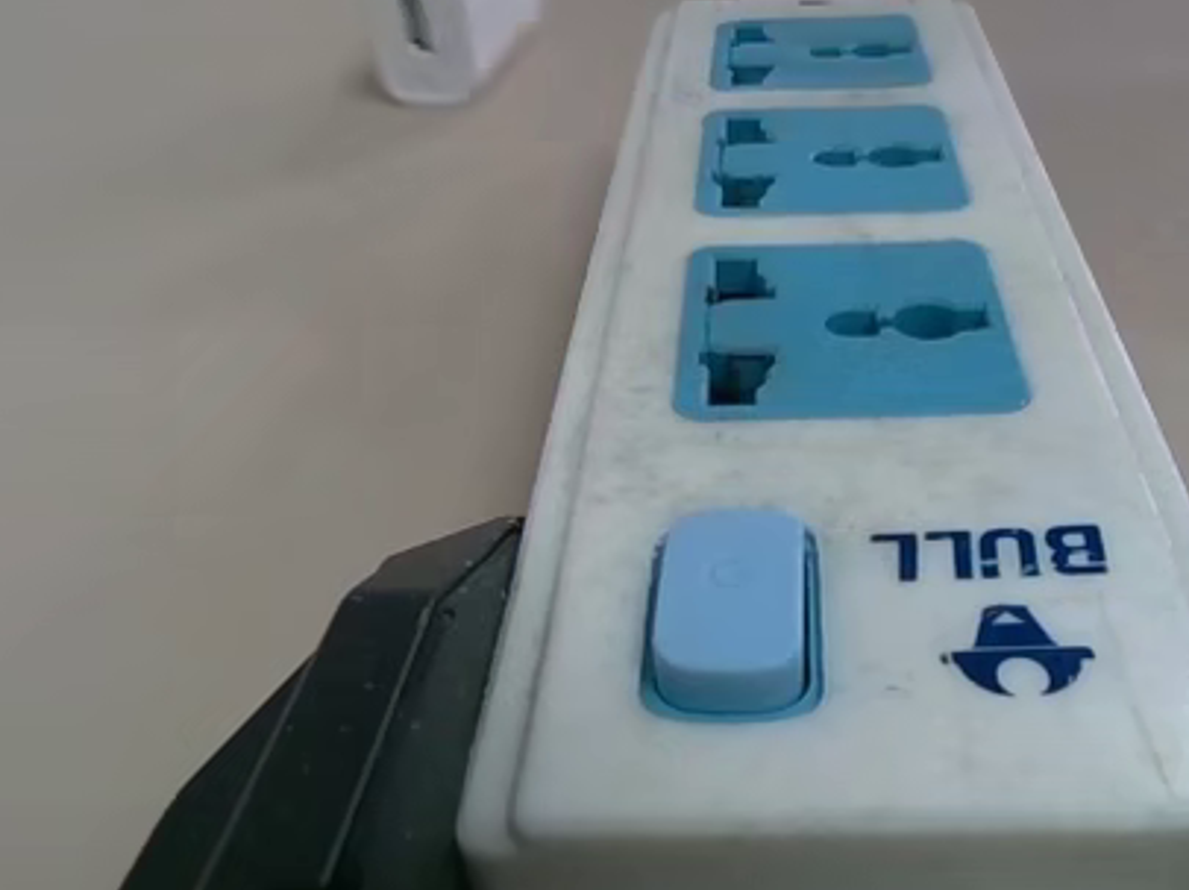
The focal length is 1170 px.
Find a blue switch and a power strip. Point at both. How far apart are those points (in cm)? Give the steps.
Blue switch: at (735, 574), depth ~ 8.4 cm
Power strip: at (888, 735), depth ~ 7.6 cm
Difference across the image ~ 1.4 cm
Depth difference = 8.4 - 7.6 = 0.8 cm
Distance = sqrt(difference across the image**2 + depth difference**2) = sqrt(1.4**2 + 0.8**2) = 1.6 cm
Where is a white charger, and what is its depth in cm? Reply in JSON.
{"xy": [456, 1], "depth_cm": 22.1}
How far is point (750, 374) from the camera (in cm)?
11.4
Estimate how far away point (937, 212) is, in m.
0.135
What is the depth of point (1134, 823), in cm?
7.1
